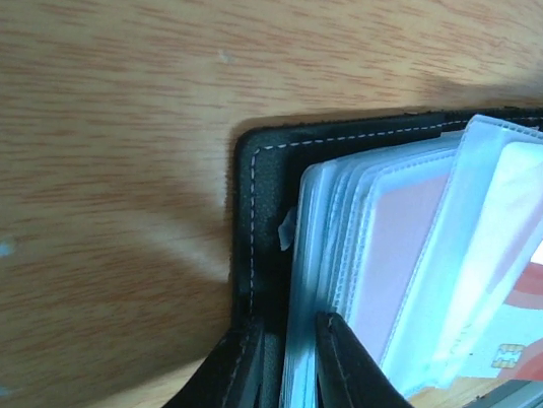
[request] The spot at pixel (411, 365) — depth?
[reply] 11.9 centimeters
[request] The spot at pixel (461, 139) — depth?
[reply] 9.2 centimeters
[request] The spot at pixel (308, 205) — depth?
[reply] 8.0 centimeters
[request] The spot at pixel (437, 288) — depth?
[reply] 10.6 centimeters
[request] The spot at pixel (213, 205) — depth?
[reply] 8.0 centimeters
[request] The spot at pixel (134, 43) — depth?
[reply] 6.1 centimeters
